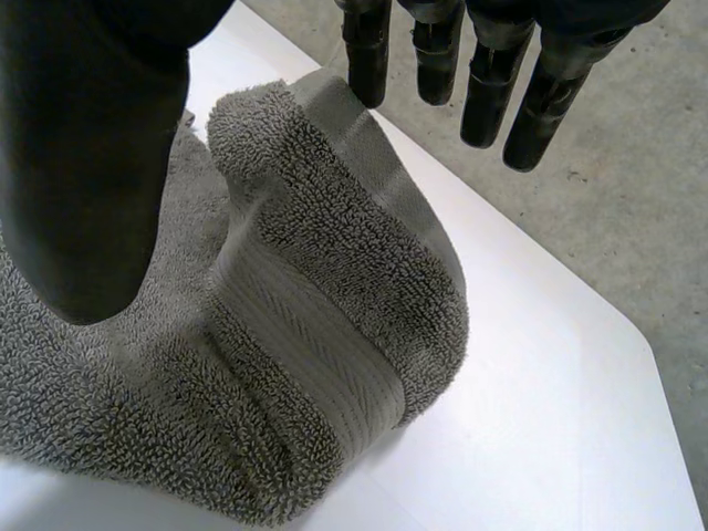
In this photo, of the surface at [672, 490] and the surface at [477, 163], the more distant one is the surface at [477, 163].
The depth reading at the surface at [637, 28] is 532 mm.
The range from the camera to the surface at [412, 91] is 676 mm.
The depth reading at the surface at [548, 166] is 628 mm.
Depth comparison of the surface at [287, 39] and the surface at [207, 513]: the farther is the surface at [287, 39].
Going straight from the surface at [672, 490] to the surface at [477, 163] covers 468 mm.
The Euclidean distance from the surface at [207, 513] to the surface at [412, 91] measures 650 mm.
